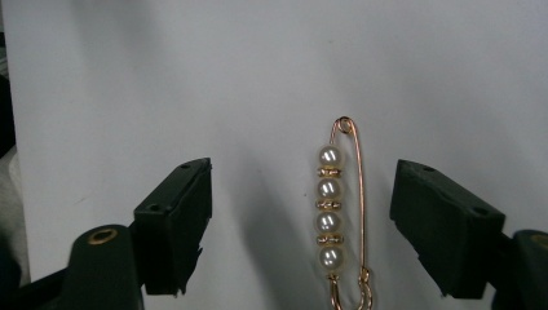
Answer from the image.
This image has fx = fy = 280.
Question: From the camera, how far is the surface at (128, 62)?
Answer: The depth is 155 millimeters.

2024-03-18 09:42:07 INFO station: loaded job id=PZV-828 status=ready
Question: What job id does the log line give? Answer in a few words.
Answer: PZV-828

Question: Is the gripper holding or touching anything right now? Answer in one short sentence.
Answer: No, its jaws are open and not holding anything.

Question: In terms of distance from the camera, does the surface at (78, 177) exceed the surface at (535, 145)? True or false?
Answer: true

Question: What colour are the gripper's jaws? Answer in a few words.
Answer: Black

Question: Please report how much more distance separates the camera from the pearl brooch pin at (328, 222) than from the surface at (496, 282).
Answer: I'd say 44 millimeters.

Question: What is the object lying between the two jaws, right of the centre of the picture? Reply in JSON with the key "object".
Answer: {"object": "safety pin brooch with pearl beads"}

